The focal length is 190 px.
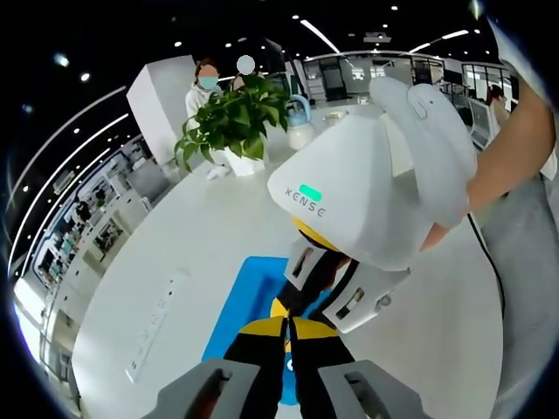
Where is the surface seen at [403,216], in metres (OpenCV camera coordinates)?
(0.044, -0.003, 0.060)

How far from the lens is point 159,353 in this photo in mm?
214

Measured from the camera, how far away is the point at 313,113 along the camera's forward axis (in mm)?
1081

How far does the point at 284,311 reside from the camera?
14.8 centimetres

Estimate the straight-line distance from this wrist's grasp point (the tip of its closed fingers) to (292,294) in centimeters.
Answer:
3.1

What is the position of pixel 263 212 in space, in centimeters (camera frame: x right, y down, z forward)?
(-5.8, -2.6, 42.1)

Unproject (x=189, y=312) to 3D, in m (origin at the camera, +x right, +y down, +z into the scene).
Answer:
(-0.183, 0.162, 0.275)

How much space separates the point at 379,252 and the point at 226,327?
21.7 centimetres

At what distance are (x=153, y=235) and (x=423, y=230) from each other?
727 mm

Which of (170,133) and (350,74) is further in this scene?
(350,74)

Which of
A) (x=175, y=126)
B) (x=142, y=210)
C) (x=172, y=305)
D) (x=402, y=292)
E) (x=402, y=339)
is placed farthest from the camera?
(x=175, y=126)

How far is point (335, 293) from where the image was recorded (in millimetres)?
124

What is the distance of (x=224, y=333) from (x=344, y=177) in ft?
0.752

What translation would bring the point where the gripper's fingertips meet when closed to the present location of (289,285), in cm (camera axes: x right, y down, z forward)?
(-0.3, -0.7, 3.4)

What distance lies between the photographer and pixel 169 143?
219.6 cm

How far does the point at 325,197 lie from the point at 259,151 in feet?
1.528

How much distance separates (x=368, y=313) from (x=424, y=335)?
5.58 inches

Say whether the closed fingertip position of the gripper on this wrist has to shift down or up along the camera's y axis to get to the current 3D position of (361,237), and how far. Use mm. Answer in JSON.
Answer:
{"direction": "up", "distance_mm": 54}

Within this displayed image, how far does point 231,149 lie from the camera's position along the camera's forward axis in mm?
465

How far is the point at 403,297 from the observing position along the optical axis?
7.74 inches

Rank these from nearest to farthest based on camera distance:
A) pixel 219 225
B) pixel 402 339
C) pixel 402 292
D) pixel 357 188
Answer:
pixel 357 188, pixel 402 339, pixel 402 292, pixel 219 225

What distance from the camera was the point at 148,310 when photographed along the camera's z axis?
0.296 metres

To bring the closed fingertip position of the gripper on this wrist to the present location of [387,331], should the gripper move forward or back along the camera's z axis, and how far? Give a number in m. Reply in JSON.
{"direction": "forward", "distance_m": 0.058}

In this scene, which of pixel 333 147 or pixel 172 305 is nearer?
pixel 333 147

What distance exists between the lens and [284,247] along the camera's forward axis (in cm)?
32.6

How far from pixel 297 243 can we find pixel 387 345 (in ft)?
0.557

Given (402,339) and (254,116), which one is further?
(254,116)
